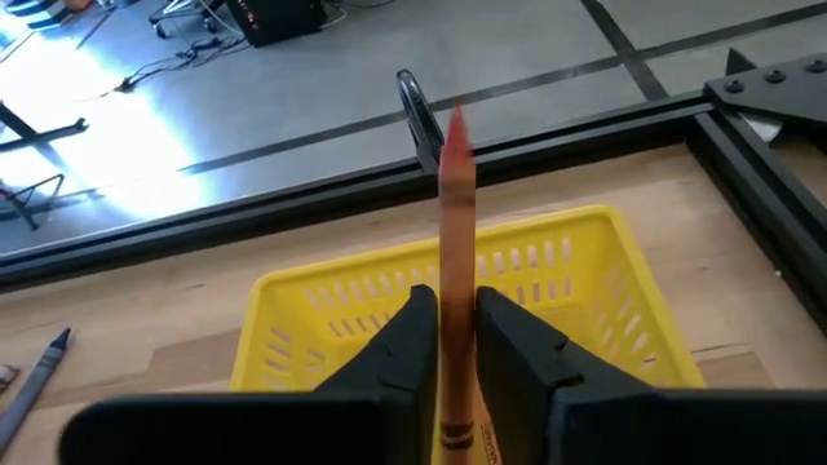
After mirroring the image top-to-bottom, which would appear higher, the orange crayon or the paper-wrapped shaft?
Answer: the paper-wrapped shaft
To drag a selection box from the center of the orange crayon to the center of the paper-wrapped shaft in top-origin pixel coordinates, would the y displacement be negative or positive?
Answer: positive
